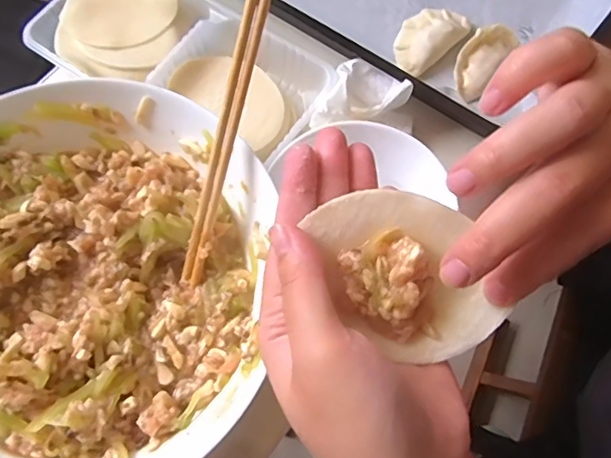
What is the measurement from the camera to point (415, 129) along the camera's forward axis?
1.254ft

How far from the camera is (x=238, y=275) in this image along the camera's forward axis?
0.988 feet

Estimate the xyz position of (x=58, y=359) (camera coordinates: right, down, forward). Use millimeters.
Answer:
(-124, 66, 277)

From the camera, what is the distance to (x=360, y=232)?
0.22 metres

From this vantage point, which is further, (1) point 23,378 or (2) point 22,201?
(2) point 22,201

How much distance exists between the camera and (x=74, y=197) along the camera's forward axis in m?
0.32

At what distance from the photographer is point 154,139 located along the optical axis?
0.33 meters

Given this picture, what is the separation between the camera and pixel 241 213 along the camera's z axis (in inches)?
12.27

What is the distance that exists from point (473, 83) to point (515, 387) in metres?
0.52

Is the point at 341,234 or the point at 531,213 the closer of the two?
the point at 531,213

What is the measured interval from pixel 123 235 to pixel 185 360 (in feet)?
0.26

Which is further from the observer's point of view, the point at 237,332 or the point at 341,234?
the point at 237,332

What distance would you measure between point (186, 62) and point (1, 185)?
14.2 centimetres

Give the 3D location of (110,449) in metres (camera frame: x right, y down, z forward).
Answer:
(-0.096, 0.108, 0.270)

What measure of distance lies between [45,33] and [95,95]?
106 mm

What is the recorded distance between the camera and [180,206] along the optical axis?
0.31m

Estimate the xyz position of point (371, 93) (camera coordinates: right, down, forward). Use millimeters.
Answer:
(45, -93, 372)

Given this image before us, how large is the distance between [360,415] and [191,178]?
19.2 centimetres

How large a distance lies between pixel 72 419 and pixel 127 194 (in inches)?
4.90

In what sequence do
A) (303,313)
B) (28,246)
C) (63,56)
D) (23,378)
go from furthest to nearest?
(63,56) > (28,246) > (23,378) > (303,313)

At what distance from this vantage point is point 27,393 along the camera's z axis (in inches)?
10.41

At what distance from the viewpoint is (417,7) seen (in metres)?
0.43

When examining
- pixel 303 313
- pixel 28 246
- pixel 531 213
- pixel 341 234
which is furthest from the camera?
pixel 28 246
